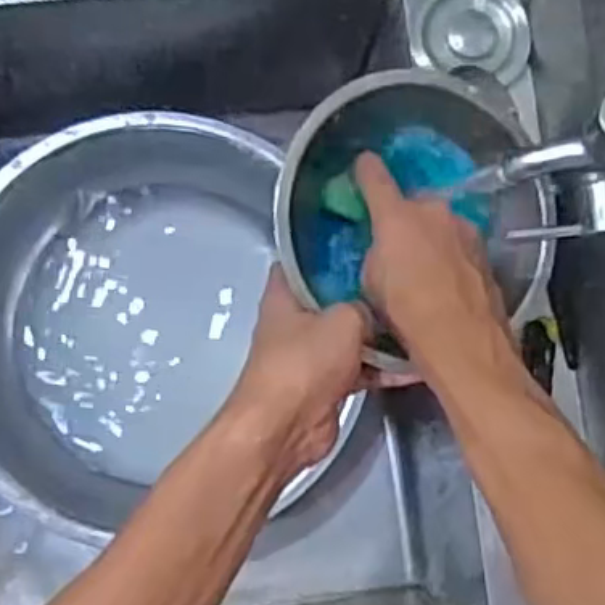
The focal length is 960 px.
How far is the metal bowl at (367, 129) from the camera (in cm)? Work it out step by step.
Edges: (273, 196), (553, 196)
True size ≈ 16.7 cm
Apparent size = 553 - 273 = 280 px
Distance = focal length * true size / apparent size = 960 * 16.7 / 280 = 57.3 cm
